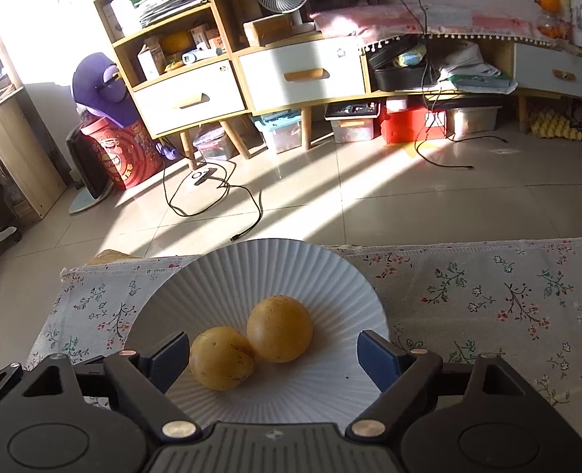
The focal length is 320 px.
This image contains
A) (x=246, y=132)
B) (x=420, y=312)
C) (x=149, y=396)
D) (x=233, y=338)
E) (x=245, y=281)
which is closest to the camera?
(x=149, y=396)

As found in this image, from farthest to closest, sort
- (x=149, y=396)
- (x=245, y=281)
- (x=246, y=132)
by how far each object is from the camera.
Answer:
(x=246, y=132) → (x=245, y=281) → (x=149, y=396)

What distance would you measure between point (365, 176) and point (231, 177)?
456mm

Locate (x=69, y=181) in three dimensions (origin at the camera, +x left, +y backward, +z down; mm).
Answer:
(1277, -1524, -348)

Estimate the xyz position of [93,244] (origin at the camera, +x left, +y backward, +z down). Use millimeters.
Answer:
(729, -1031, 17)

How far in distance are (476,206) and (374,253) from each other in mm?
638

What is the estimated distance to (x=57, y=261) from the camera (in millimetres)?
1027

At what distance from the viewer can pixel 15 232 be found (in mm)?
1266

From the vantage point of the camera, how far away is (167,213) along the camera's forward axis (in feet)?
3.398

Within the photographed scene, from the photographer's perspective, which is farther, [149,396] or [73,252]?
[73,252]

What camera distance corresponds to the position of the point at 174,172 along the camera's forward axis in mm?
1224

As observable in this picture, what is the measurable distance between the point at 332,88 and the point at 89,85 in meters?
0.854

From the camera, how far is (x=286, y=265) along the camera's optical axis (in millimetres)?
274

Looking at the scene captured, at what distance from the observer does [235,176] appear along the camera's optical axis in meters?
1.093

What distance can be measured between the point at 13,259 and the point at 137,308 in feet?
4.943

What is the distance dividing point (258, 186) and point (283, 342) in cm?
84.5

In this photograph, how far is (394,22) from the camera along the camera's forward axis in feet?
2.497

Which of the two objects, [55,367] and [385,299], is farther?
[385,299]

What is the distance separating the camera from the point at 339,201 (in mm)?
884

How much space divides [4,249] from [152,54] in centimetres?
139.1

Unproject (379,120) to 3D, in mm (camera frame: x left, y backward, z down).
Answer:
(-313, -1050, -410)

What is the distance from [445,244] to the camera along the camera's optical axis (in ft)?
0.951

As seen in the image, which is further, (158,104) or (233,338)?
(158,104)
